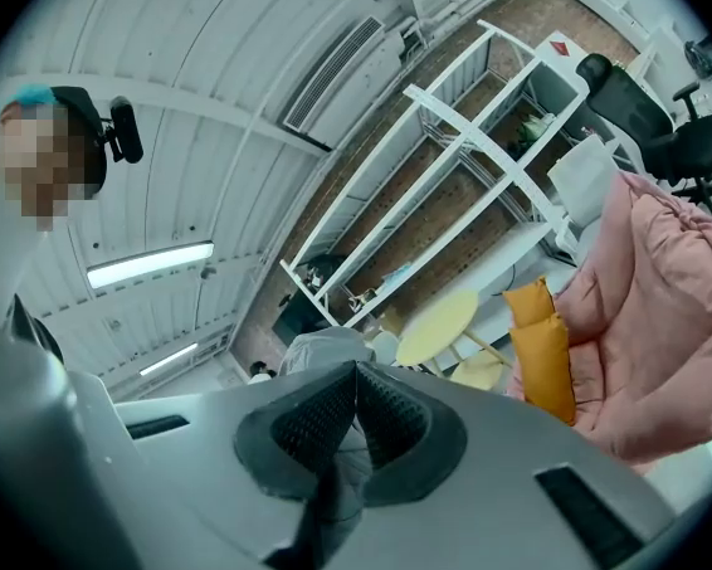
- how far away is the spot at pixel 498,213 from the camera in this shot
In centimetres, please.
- 157 cm
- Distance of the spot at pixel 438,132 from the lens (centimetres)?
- 151 cm
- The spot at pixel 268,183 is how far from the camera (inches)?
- 85 in
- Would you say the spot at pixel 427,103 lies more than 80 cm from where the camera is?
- Yes
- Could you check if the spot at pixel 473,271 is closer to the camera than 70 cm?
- No
